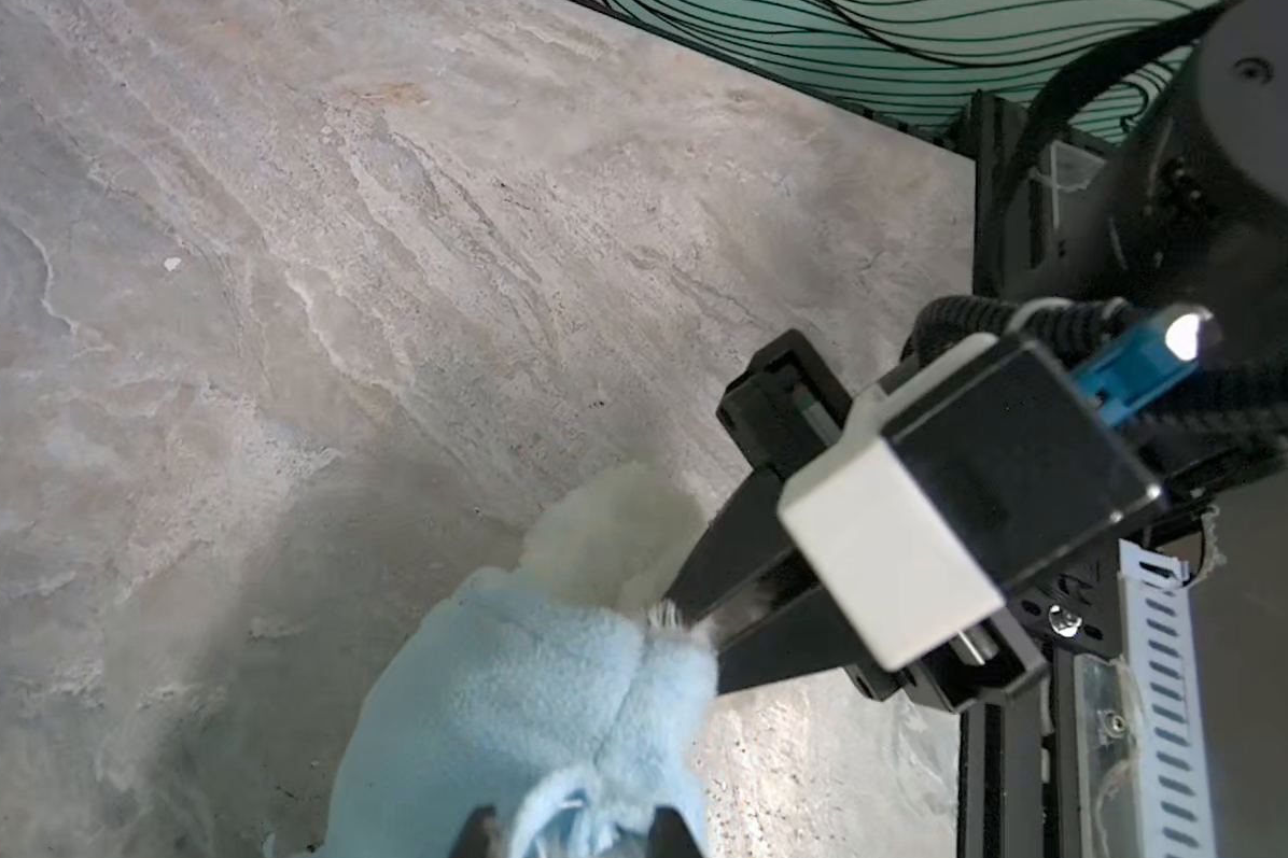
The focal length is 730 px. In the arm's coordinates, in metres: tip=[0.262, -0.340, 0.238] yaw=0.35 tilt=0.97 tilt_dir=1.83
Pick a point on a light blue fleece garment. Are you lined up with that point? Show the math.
Light blue fleece garment: pixel (533, 707)
Going straight down, the gripper lands at: (529, 840)
Offset right in the image ≈ 0.003 m
Offset up in the image ≈ 0.026 m
Image right, in the arm's axes = (cos(yaw), sin(yaw)) = (cos(0.35), sin(0.35)) = (0.939, 0.343)
Image up, in the arm's axes = (-sin(yaw), cos(yaw)) = (-0.343, 0.939)
Move = offset right × image right + offset up × image up = 0.003 × (0.939, 0.343) + 0.026 × (-0.343, 0.939) = (-0.006, 0.025) m
Goal = tip + move = (0.262, -0.340) + (-0.006, 0.025) = (0.256, -0.315) m
Length of the move = √((-0.006)² + 0.025²) = 0.026 m
Lined up (within 0.02 m)? 0.026 ≥ 0.02, so no
